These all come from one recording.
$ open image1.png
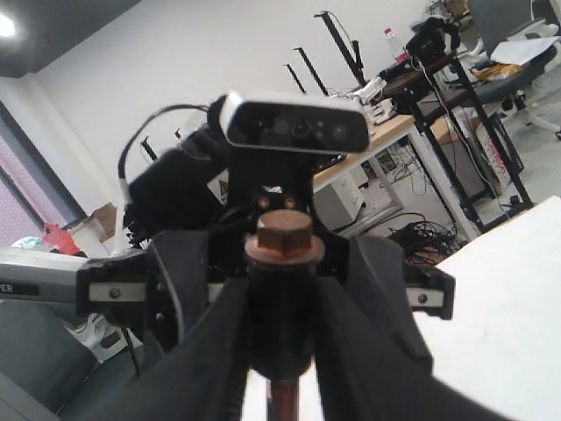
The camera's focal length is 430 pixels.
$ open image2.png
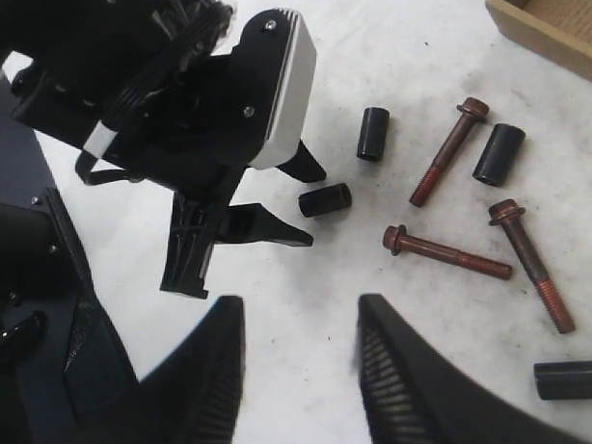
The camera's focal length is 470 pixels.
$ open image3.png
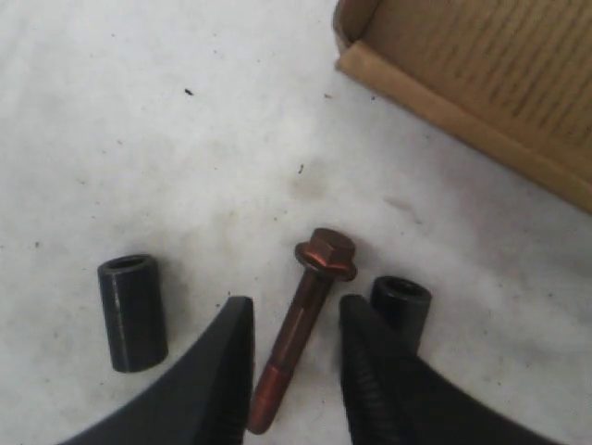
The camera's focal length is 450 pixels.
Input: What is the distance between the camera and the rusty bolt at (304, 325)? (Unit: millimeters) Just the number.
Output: 142
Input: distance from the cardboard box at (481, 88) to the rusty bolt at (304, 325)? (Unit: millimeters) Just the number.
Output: 89
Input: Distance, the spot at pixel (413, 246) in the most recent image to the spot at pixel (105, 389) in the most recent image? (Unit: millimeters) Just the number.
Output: 118
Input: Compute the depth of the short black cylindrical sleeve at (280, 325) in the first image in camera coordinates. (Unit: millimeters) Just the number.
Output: 106
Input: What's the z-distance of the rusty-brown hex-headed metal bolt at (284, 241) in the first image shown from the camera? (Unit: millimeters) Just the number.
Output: 103
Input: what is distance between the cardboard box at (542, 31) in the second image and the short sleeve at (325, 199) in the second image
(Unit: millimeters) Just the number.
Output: 159
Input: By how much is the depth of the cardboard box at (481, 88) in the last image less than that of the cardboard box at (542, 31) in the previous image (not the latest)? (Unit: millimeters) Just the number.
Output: 110
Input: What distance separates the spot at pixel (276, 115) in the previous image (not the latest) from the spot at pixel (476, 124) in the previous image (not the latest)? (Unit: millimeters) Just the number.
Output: 158
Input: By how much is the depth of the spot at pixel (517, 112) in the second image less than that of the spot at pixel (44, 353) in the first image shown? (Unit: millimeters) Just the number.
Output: 1842
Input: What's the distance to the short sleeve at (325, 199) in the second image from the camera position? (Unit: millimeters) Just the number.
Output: 322
